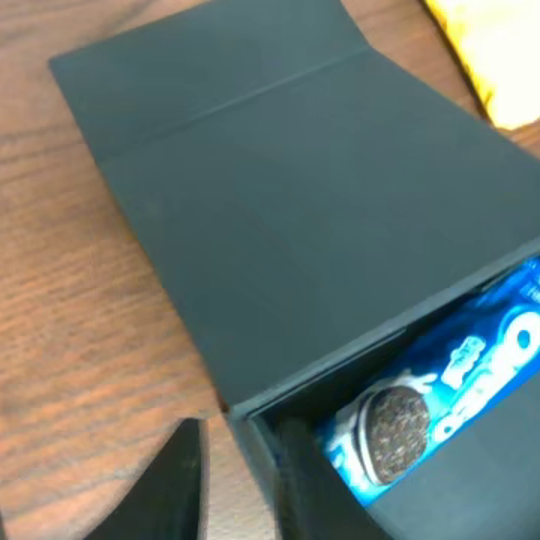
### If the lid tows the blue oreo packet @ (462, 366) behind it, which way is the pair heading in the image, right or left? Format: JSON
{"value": "left"}

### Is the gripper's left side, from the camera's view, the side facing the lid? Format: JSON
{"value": "no"}

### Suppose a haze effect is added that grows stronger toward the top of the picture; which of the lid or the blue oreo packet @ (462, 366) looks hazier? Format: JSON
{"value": "the lid"}

